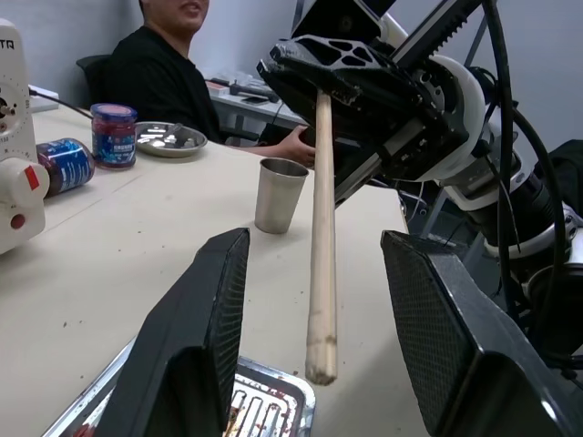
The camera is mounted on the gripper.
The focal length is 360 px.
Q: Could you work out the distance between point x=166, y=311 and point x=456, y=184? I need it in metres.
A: 0.241
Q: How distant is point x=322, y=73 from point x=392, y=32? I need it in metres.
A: 0.093
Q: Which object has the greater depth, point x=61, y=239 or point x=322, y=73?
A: point x=61, y=239
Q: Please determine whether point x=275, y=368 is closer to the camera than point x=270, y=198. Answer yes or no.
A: Yes
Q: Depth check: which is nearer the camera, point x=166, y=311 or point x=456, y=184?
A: point x=166, y=311
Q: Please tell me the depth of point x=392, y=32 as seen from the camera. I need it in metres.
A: 0.188
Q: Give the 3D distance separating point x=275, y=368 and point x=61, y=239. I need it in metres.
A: 0.249
